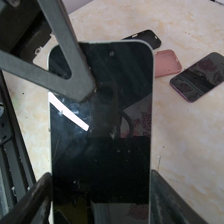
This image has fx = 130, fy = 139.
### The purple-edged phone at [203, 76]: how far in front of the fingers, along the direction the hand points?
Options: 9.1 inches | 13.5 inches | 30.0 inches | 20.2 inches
9.1 inches

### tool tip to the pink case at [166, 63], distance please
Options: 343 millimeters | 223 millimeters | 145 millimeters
343 millimeters

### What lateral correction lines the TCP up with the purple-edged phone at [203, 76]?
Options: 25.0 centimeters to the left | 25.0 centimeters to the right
25.0 centimeters to the right

